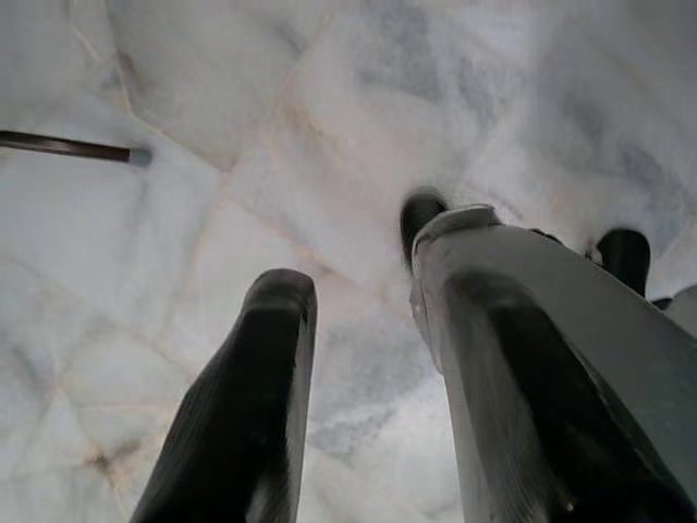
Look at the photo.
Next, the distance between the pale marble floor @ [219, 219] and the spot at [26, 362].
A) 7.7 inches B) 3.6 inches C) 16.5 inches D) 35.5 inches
C
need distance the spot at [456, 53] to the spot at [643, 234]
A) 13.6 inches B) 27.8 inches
A
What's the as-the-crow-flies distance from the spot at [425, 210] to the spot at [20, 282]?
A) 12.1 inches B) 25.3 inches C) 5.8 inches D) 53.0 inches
B
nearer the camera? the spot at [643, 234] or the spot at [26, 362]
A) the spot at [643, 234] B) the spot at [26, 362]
A
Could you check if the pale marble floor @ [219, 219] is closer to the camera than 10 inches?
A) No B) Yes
A
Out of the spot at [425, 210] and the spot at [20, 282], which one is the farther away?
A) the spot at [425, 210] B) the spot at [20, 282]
B
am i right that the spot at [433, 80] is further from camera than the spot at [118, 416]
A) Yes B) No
B
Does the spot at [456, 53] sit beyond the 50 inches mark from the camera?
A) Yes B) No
B
